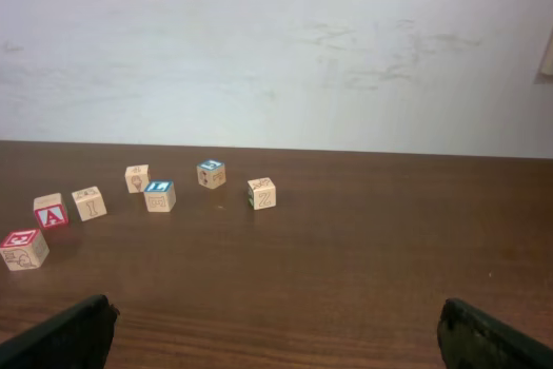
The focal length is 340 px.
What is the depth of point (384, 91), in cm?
56.3
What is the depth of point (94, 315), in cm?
8.6
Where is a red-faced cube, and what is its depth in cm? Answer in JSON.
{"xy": [22, 248], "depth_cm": 34.4}
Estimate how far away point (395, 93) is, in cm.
56.2
